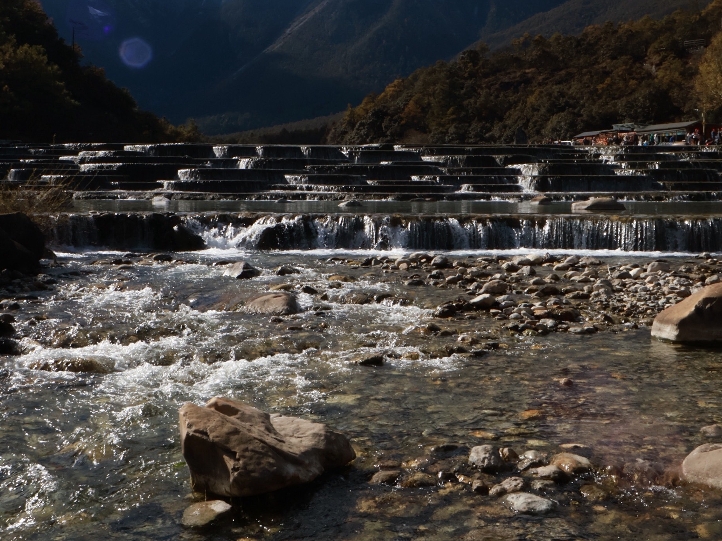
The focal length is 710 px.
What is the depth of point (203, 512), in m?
4.637
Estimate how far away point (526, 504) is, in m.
4.672
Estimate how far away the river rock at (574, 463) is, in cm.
522.7
